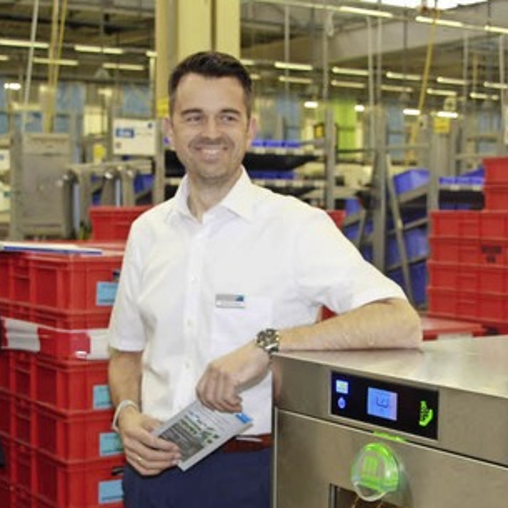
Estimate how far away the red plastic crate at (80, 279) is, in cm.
319.3
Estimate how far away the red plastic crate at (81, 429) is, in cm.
321.1
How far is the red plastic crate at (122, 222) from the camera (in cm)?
518.8
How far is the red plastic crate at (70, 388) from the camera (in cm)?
318.4
